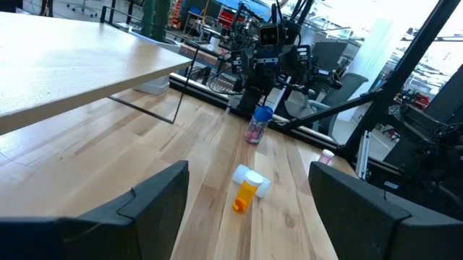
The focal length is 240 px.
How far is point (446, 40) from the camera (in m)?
3.269
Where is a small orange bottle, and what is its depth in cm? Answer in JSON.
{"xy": [253, 180], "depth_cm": 32.8}
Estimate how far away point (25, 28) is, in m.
0.252
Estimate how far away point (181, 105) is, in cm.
64.0
